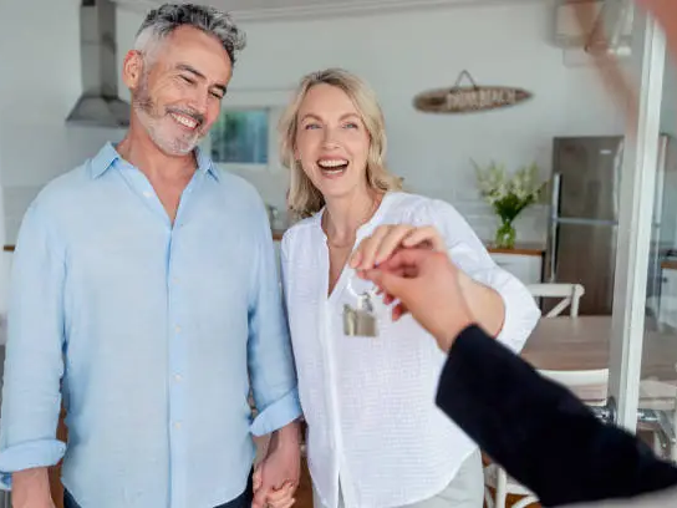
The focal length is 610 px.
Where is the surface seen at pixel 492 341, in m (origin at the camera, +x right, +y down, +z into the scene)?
(0.10, 0.06, 0.40)

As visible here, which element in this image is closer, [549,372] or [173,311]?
[173,311]

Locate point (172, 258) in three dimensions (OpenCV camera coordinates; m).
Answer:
(-0.30, 0.01, 1.09)

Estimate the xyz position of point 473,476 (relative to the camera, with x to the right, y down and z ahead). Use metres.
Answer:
(0.25, 0.42, 1.14)

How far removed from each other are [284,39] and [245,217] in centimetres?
422

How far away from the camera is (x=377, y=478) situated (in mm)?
1103

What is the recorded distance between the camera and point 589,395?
2.03m

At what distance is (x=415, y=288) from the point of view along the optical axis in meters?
0.48

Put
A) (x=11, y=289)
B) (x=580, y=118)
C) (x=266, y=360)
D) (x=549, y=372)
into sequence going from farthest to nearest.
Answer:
(x=580, y=118) > (x=549, y=372) > (x=266, y=360) > (x=11, y=289)

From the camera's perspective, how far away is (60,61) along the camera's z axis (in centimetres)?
418

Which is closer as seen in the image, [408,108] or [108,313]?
[108,313]

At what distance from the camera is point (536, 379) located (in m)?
0.37

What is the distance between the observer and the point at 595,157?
405 centimetres

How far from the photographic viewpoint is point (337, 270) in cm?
120

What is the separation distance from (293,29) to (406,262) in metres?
4.87

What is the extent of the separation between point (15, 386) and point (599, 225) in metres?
3.87

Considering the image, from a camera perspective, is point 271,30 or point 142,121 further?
point 271,30

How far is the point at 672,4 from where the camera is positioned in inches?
10.7

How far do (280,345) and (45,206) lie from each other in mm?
518

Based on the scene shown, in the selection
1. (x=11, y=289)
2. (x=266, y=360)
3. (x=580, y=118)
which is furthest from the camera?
(x=580, y=118)

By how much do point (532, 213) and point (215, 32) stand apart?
3.85m

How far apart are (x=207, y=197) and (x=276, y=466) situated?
568mm

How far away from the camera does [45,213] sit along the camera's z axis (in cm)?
104
